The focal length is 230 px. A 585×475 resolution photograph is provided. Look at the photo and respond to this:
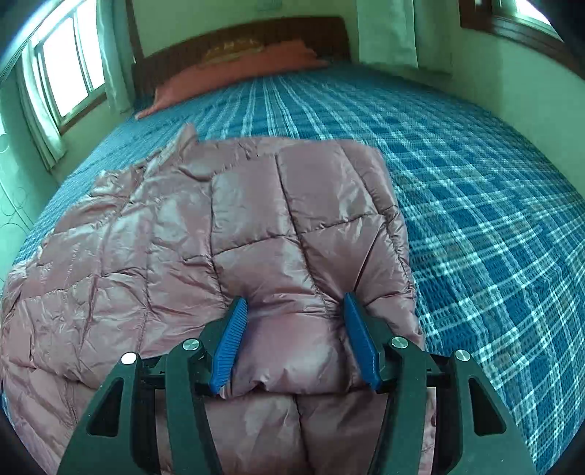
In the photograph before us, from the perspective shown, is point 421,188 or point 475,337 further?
point 421,188

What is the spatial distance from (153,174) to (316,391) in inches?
11.23

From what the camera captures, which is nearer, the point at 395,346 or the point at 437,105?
the point at 395,346

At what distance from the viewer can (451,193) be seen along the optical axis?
17.4 cm

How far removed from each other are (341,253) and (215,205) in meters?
0.102

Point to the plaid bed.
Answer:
[494,219]

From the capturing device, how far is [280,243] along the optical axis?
0.131 m

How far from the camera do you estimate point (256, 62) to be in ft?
2.524

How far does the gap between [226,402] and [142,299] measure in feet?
0.292

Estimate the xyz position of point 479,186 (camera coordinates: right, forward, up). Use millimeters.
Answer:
(202, 179, 66)

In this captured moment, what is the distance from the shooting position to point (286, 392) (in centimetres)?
8.8

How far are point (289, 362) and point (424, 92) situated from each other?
2.325ft

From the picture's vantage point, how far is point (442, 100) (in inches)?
15.52

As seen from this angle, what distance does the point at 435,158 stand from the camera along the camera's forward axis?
0.214m

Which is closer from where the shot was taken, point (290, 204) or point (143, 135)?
point (290, 204)

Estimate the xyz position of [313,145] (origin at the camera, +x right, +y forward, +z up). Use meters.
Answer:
(0.015, 0.180, 0.087)

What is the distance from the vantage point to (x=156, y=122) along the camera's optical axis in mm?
569

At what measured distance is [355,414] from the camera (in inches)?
3.06
